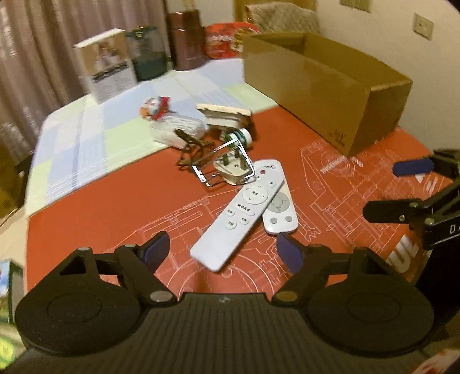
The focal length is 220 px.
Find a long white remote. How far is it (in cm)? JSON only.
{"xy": [224, 235], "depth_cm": 22.8}
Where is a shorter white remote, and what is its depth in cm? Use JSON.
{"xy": [280, 216], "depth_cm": 24.3}
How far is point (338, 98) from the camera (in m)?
0.28
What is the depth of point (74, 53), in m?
0.93
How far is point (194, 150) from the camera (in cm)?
33.7
